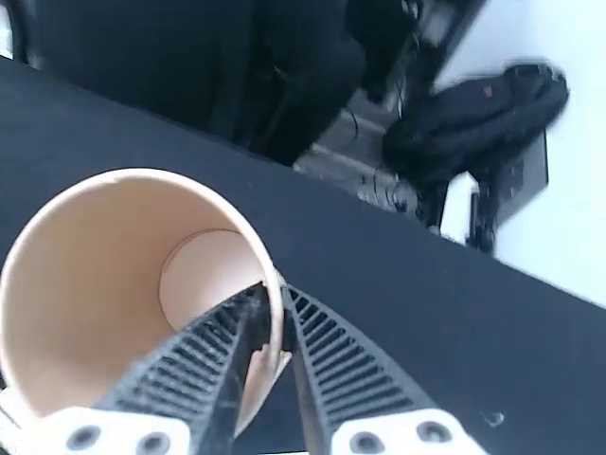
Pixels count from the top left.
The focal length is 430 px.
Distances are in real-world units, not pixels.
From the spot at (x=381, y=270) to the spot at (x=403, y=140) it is 0.836 m.
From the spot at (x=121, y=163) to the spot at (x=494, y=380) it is 0.415 m.
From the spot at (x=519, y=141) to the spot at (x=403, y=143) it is 0.286 m.
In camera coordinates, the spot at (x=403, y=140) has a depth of 1.192 m.
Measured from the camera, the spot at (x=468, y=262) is 0.454 m away.
